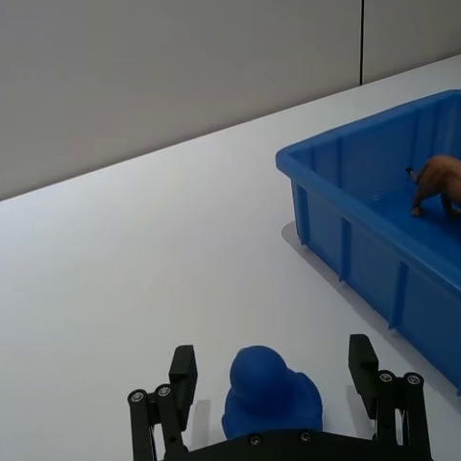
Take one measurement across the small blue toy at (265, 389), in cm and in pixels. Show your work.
True size ≈ 3.9 cm
Endpoints: (228, 393), (314, 385)
Size in the image = sqrt((314 - 228)^2 + (393 - 385)^2) = 86 px
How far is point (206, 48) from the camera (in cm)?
44.0
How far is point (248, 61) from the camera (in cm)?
47.1
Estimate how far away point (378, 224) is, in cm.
18.0
